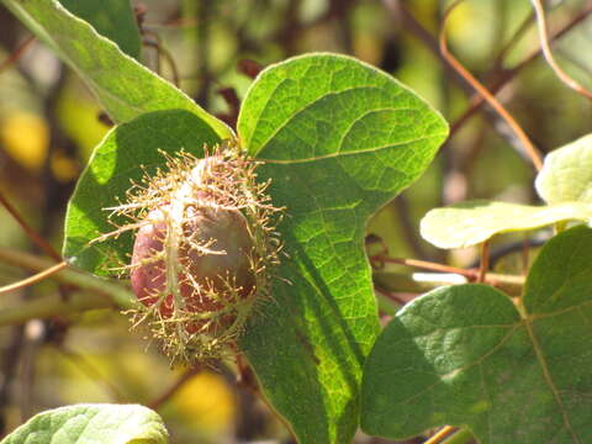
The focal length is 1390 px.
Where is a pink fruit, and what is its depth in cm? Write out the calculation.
Pixel: (199, 252)
Edge pixels: (189, 360), (206, 153)
Size in pixels = √((206 − 189)² + (360 − 153)²) = 208 px
Physical size ≈ 3.4 cm
Depth = focal length × physical size / size in pixels = 1390 × 3.4 / 208 = 22.7 cm
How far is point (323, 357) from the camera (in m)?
0.238
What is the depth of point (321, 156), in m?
0.240
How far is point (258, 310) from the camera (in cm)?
23.5
